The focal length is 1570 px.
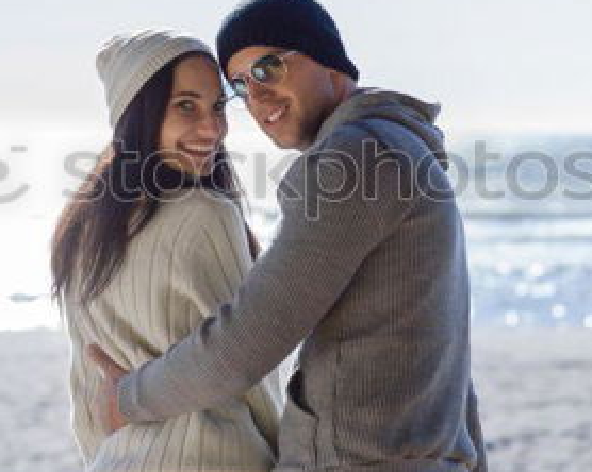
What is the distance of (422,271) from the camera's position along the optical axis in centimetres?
206

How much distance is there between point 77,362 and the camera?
7.68 feet

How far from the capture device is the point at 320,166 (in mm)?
2051

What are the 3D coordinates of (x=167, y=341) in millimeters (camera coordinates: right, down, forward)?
(-184, 150, 2238)

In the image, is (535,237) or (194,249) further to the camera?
(535,237)

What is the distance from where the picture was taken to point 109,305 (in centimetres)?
228

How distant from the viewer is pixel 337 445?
6.68 ft

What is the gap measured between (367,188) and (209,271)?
32cm

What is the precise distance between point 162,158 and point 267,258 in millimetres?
314

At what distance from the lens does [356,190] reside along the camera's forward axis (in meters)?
2.03

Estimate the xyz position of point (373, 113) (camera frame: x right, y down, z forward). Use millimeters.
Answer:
(105, -166, 2123)

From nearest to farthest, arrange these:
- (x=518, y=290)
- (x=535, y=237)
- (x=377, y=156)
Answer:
(x=377, y=156)
(x=518, y=290)
(x=535, y=237)

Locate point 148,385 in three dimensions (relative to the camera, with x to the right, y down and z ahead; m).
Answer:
(-0.20, 0.21, 2.16)

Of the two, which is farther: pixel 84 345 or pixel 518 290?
pixel 518 290

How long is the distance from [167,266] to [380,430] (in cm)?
41

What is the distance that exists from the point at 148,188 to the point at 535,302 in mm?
12788

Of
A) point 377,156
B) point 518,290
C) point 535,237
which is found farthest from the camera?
point 535,237

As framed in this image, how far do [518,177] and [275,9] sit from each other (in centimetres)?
2827

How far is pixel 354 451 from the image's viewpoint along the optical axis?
2.03 meters

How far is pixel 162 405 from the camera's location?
84.0 inches

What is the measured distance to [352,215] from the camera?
2022mm

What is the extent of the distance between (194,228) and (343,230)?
1.02 feet
